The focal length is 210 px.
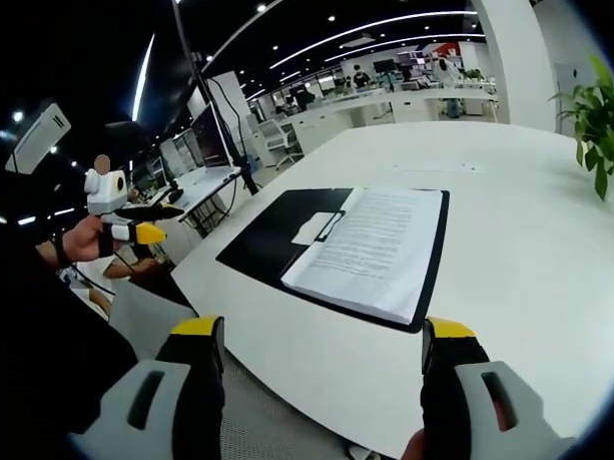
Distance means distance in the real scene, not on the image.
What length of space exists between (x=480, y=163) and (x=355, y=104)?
2.498m

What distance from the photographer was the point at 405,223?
0.346m

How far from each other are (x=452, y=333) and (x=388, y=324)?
0.549 feet

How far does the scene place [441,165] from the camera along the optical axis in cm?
46.9

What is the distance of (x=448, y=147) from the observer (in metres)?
0.543

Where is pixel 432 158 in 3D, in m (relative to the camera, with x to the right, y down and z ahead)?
(0.362, -0.209, 0.516)

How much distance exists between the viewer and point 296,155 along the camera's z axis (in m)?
3.404

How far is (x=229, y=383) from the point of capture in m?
0.228

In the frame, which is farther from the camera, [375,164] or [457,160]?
[375,164]

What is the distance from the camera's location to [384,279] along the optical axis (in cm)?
26.8

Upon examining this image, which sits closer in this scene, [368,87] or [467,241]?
[467,241]

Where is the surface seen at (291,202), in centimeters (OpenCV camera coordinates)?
(-4.3, -7.7, 59.9)

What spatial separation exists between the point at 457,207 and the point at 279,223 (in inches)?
15.94

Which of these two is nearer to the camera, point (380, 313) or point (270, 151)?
point (380, 313)

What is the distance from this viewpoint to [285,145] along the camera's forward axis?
314.6 centimetres

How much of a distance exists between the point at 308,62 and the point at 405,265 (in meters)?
6.300

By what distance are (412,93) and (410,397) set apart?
3.087 m

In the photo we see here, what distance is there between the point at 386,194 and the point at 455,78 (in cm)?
434.8

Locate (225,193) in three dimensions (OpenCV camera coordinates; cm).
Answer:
(-81.2, -35.8, 198.8)

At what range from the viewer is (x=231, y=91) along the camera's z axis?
150.31 inches

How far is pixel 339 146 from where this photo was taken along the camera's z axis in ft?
2.957

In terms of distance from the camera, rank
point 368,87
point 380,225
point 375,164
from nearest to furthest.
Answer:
1. point 380,225
2. point 375,164
3. point 368,87

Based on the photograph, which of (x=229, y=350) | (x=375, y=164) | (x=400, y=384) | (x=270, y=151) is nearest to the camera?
(x=400, y=384)
